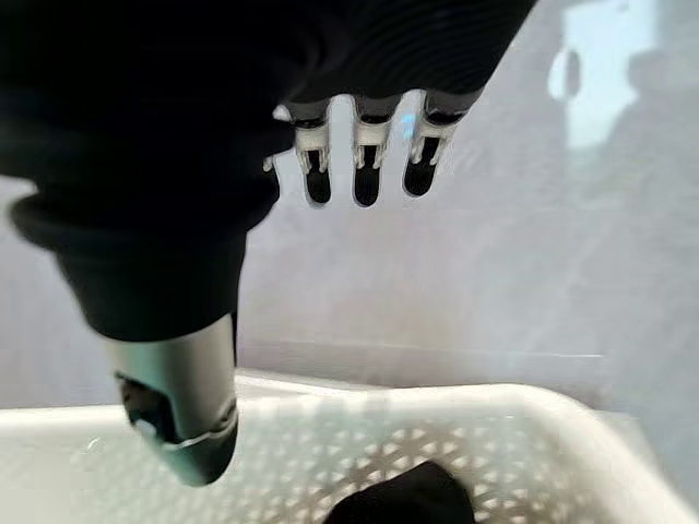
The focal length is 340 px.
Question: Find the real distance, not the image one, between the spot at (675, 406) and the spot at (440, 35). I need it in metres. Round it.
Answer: ~0.44 metres

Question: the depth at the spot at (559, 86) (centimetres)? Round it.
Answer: ~30 centimetres

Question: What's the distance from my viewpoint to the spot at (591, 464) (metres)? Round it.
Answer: ~0.16 metres

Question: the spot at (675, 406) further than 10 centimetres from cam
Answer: Yep

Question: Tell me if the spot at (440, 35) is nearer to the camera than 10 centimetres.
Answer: Yep

